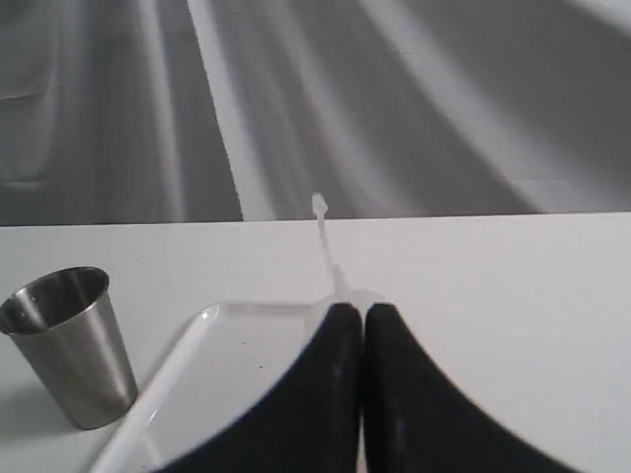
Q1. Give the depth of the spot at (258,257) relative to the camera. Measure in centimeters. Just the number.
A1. 73.7

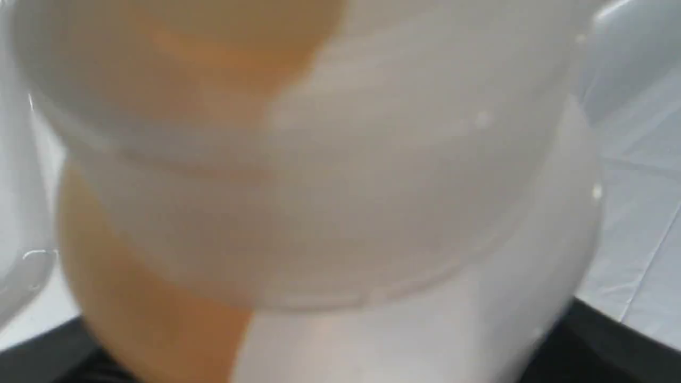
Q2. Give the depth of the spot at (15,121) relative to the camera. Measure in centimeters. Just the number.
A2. 22.6

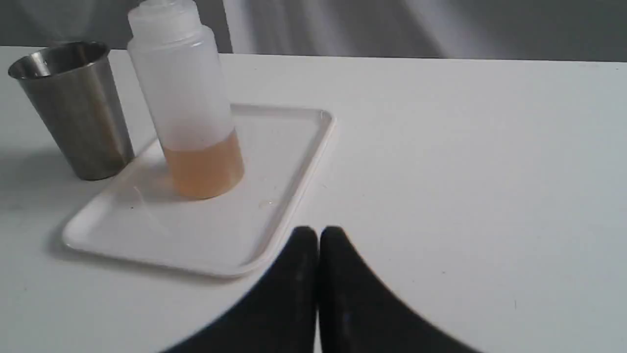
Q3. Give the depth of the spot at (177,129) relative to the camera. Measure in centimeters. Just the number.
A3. 37.4

